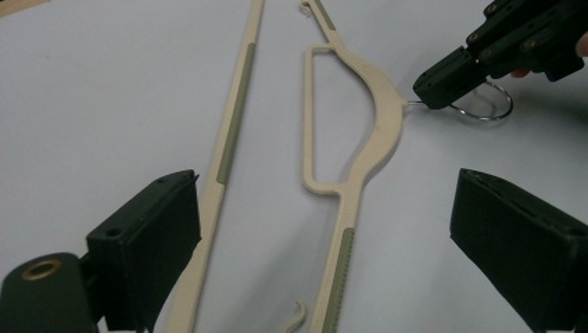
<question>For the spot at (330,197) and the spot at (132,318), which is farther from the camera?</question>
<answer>The spot at (330,197)</answer>
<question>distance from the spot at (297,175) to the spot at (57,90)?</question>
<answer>7.9 inches</answer>
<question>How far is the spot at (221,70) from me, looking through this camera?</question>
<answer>9.8 inches</answer>
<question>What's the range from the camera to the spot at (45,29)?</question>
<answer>11.1 inches</answer>
